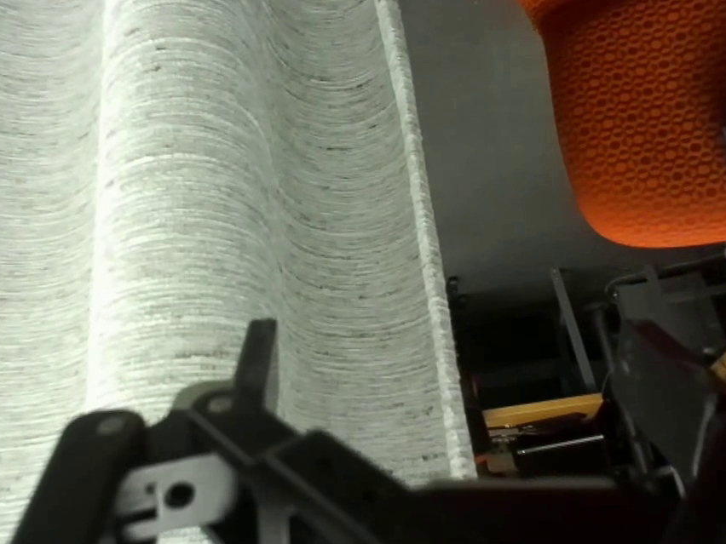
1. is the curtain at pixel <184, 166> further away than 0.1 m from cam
yes
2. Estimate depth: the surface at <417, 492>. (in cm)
9.0
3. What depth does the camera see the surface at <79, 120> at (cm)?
39.7
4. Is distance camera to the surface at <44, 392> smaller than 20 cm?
no
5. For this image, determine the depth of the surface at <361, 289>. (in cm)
34.1
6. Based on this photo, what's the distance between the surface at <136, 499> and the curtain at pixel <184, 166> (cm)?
15.6
